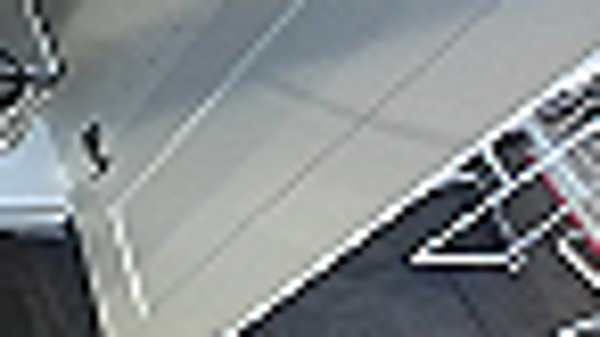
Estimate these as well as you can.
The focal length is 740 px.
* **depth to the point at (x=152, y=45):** 110.4 centimetres.
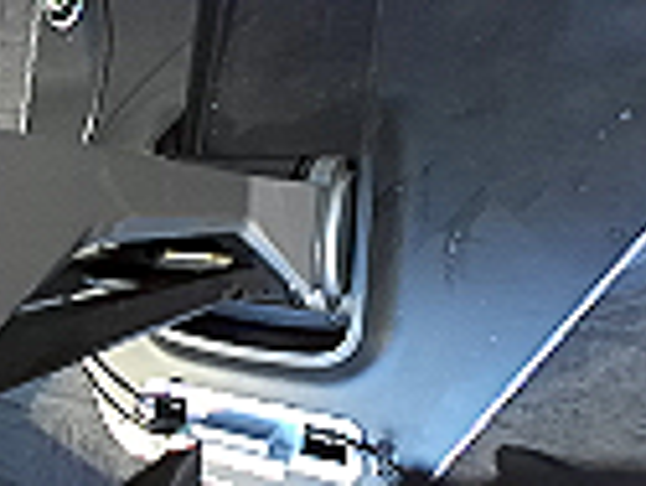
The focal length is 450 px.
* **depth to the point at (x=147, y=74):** 47.1 centimetres.
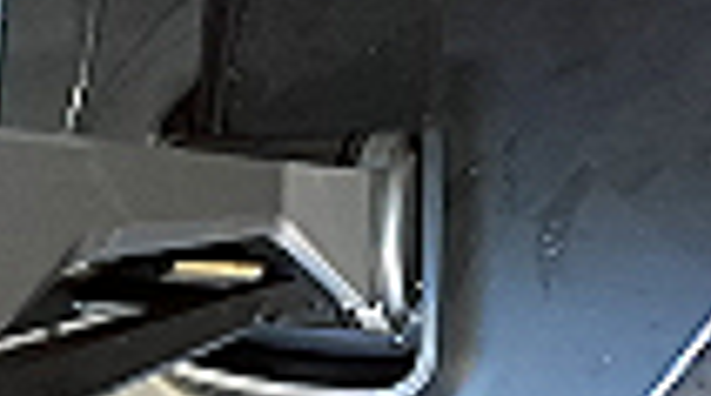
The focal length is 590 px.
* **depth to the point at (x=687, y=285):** 35.6 centimetres.
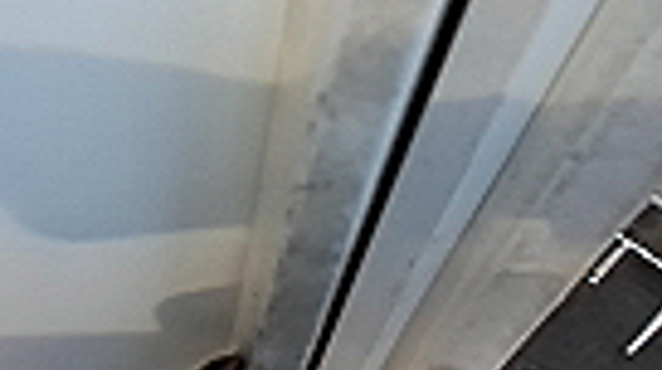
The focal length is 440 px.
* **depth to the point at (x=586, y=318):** 155.9 centimetres.
